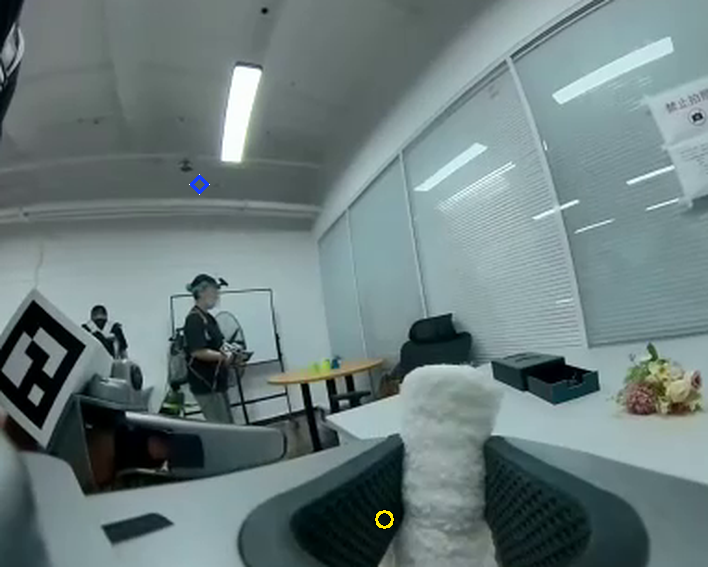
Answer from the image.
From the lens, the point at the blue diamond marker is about 4.0 m away.
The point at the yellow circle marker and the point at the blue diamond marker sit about 4.7 m from each other.
